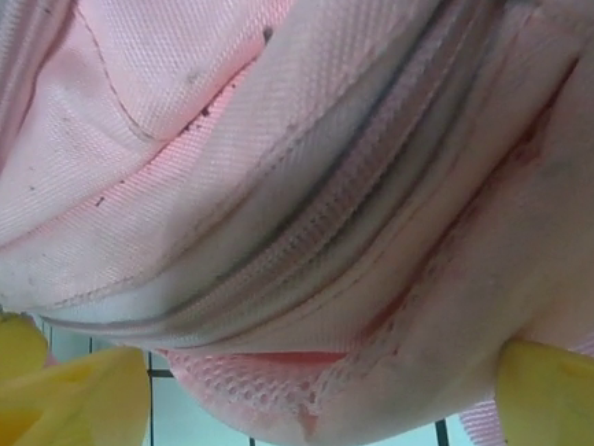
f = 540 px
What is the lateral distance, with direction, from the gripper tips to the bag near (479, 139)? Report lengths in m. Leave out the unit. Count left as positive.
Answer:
-0.02
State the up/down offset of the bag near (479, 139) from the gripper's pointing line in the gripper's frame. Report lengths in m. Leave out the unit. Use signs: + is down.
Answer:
-0.04
